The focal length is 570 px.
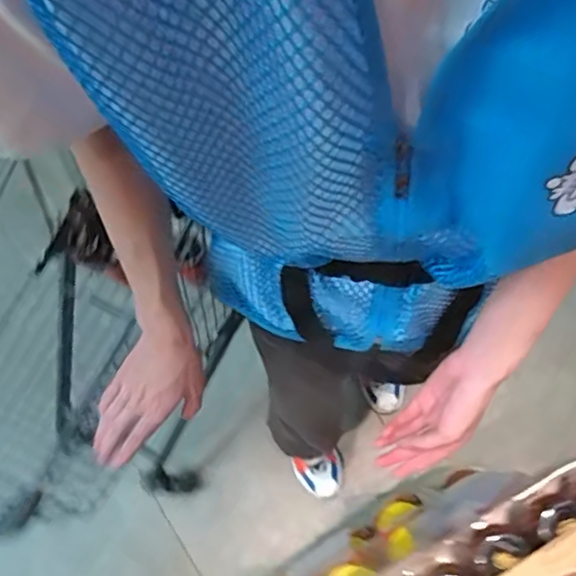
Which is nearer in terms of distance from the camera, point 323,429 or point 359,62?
point 359,62

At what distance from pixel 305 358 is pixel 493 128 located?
1017mm

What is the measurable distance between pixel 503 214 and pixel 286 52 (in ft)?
0.54

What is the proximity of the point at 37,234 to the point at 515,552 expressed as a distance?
39.85 inches

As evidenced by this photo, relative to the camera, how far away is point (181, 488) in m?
1.38

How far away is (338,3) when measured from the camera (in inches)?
9.81

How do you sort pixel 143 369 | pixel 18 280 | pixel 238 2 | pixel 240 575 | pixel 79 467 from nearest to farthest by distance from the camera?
pixel 238 2
pixel 143 369
pixel 79 467
pixel 18 280
pixel 240 575

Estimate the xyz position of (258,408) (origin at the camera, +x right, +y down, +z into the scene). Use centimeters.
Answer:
(-8.1, 33.8, 157.0)

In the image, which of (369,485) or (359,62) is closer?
(359,62)

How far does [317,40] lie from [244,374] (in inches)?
52.95

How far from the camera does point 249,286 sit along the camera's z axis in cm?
60.0

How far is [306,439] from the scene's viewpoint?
1.25m

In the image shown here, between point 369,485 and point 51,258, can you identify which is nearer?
point 51,258

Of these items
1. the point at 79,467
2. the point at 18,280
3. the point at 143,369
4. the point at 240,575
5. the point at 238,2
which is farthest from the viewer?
the point at 240,575

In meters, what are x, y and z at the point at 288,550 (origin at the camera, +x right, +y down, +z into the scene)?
(-0.001, 0.654, 1.360)

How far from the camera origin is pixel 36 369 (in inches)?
47.86

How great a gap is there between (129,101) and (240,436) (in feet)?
4.33

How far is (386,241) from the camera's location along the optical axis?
39.4cm

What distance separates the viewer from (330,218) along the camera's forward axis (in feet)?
1.25

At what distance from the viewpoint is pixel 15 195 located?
3.558 feet

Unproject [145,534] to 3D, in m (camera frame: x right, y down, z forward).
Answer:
(-0.378, 0.655, 1.483)

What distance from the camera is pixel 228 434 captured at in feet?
4.97

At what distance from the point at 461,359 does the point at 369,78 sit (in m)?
0.35
